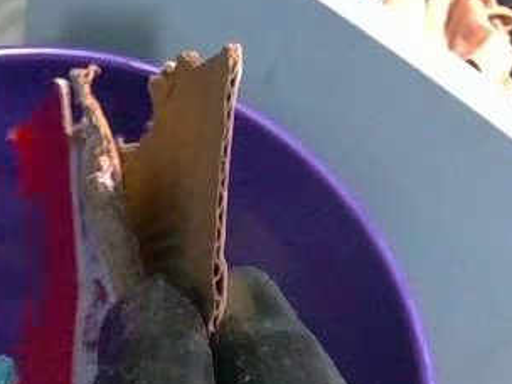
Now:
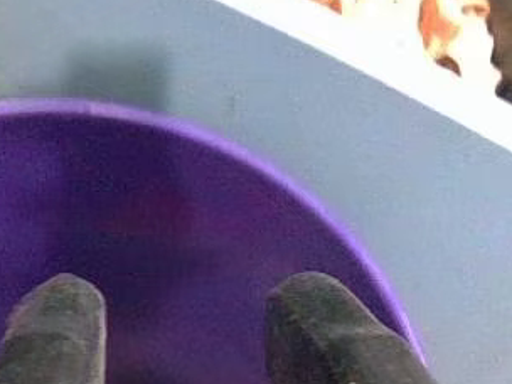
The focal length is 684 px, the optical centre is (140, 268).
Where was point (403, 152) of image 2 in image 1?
[431, 145]
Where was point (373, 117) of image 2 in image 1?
[408, 107]
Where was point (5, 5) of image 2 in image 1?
out of view
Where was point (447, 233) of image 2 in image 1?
[461, 229]
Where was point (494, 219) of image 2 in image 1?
[508, 221]
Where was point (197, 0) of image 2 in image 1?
out of view
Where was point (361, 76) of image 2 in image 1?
[403, 66]
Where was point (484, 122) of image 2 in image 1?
out of view
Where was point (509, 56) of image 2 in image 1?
out of view
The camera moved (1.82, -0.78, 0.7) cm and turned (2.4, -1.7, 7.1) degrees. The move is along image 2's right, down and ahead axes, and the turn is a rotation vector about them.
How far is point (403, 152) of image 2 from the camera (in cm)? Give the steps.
Match in image 1: (431, 145)
Lens distortion: small
Corrected for the turn = (431, 145) rotated by (-2.4, 1.7, -7.1) degrees = (437, 137)
Parallax in x = 437 - 403 = 34 px
Pixels from centre = 437 - 140 = 297 px
Depth = (focal length * move right - pixels from centre * move ahead) / parallax = (684 * 1.82 - 297 * 0.7) / 34 = (1244.88 - 207.9) / 34 = 1036.98 / 34 = 30.5 cm
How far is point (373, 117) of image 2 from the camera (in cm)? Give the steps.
Match in image 1: (408, 107)
Lens distortion: small
Corrected for the turn = (408, 107) rotated by (-2.4, 1.7, -7.1) degrees = (408, 102)
Parallax in x = 408 - 373 = 35 px
Pixels from centre = 408 - 140 = 268 px
Depth = (focal length * move right - pixels from centre * move ahead) / parallax = (684 * 1.82 - 268 * 0.7) / 35 = (1244.88 - 187.6) / 35 = 1057.28 / 35 = 30.2 cm
